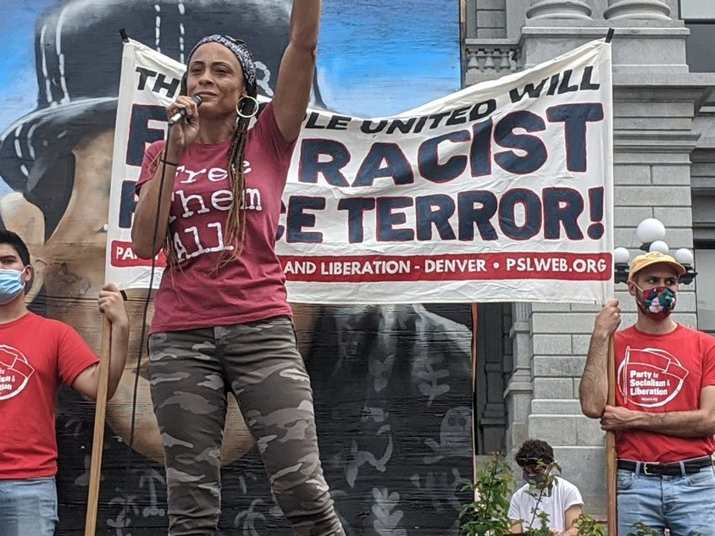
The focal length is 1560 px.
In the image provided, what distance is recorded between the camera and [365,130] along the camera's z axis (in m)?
8.00

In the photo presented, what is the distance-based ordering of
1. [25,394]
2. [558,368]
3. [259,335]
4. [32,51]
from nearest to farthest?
[259,335], [25,394], [32,51], [558,368]

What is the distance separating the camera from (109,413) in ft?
25.5

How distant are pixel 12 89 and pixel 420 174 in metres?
2.20

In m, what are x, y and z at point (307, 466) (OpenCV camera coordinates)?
(-0.17, 0.69, 5.46)

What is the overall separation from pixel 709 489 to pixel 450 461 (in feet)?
4.14

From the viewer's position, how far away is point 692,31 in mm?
28118

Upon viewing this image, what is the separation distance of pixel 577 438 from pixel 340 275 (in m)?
14.8

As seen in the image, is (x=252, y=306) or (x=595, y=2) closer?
(x=252, y=306)

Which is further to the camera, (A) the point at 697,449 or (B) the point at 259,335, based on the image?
(A) the point at 697,449

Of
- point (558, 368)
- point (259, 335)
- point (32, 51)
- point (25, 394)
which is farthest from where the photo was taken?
point (558, 368)

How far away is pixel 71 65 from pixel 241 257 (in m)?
2.96

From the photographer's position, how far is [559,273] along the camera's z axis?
311 inches

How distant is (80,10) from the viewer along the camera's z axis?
27.2 ft

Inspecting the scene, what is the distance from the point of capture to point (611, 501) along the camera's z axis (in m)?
7.40

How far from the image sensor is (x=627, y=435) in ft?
24.4

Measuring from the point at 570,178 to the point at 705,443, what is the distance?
1503mm

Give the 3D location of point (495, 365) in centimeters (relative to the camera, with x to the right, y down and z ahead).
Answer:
(223, 158, 2535)

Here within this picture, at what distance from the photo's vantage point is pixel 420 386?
7.86m

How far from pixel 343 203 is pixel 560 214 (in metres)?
1.10

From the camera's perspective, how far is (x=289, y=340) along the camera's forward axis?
565cm

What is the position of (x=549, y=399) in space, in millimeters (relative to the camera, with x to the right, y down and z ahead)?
(2821, 1931, 23006)

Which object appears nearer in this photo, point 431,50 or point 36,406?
point 36,406
